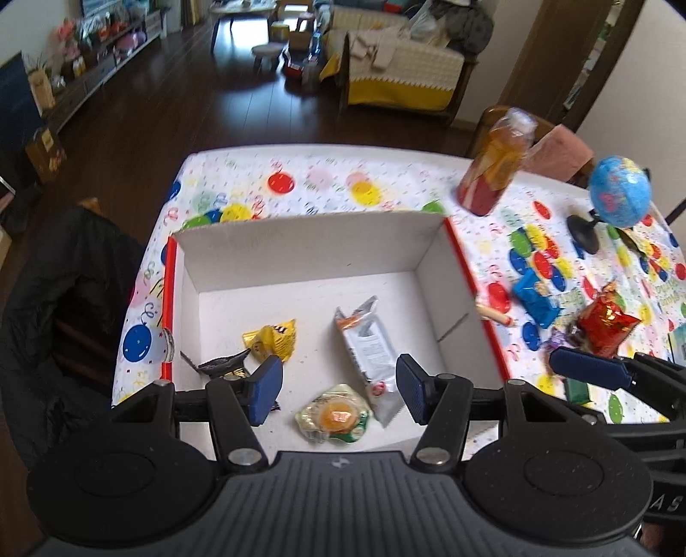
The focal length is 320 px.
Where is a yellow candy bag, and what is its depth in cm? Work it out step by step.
Position in the image: (272, 339)
Edges: (250, 349), (295, 339)
Apparent span = sqrt((295 - 250)**2 + (349 - 339)**2) = 46 px
Real span ~ 4.6 cm
Depth = focal length * real span / apparent span = 320 * 4.6 / 46 = 32.0 cm
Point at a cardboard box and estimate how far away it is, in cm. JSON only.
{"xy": [234, 279], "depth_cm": 34.1}
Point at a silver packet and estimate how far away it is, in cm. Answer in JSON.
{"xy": [365, 335], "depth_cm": 32.8}
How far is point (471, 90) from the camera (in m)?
1.726
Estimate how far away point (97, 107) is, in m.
1.703
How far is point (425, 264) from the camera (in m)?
0.374
